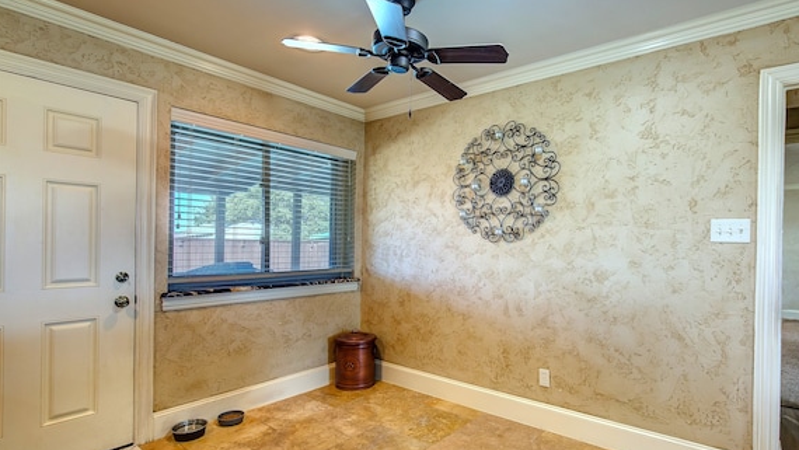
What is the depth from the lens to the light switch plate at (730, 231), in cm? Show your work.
Opposite edges: (709, 231), (751, 231)
True size parallel to the image plane: about 22.2 cm
Size in the image = 751 - 709 = 42 px
Focal length: about 410 px
Distance from the camera = focal length * true size / size in the image = 410 * 22.2 / 42 = 216.7 cm
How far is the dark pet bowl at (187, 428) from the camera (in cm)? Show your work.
Opposite edges: (171, 432), (207, 425)
True size parallel to the image plane: about 23.6 cm
Size in the image = sqrt((207 - 171)^2 + (432 - 425)^2) = 37 px
Distance from the camera = focal length * true size / size in the image = 410 * 23.6 / 37 = 261.5 cm
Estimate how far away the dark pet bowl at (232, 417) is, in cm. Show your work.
Opposite edges: (216, 420), (244, 415)
True size parallel to the image plane: about 19.5 cm
Size in the image = sqrt((244 - 216)^2 + (420 - 415)^2) = 28 px
Distance from the camera = focal length * true size / size in the image = 410 * 19.5 / 28 = 285.5 cm
